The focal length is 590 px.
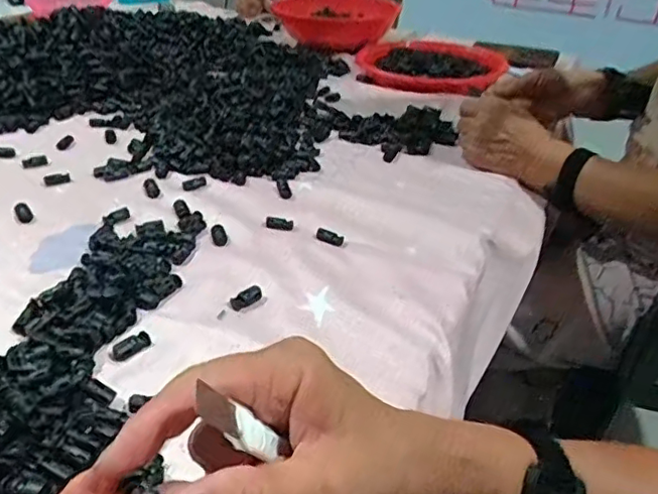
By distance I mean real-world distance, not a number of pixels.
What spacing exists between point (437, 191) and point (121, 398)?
399mm

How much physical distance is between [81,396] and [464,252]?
0.350 metres

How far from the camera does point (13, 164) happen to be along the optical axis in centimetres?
67.6

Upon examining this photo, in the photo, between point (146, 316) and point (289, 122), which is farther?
point (289, 122)

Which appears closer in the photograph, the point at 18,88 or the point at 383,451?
the point at 383,451

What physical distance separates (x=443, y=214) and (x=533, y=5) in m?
1.587

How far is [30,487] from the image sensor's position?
0.331 metres

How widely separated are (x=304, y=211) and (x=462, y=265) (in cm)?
16.7

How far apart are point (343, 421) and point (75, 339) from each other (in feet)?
0.900

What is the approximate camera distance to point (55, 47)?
85.5cm

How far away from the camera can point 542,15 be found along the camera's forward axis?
202.1 centimetres

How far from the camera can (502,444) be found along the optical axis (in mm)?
285

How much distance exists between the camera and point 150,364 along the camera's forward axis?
42.9 cm

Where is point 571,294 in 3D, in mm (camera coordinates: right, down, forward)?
(271, 53, 661)

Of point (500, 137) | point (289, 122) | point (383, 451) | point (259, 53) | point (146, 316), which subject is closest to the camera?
point (383, 451)

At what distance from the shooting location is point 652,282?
2.008ft

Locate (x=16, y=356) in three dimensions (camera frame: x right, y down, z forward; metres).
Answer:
(-0.217, 0.076, 0.411)

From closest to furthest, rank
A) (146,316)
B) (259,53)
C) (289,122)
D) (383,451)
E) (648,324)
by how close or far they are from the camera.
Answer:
1. (383,451)
2. (146,316)
3. (648,324)
4. (289,122)
5. (259,53)

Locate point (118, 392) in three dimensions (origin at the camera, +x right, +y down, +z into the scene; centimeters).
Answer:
(-14.5, 10.0, 40.8)

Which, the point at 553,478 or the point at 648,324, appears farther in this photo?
the point at 648,324

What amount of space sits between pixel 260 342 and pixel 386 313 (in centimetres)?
10.4

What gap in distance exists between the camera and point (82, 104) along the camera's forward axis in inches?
31.59

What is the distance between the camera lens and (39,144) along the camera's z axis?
717 millimetres
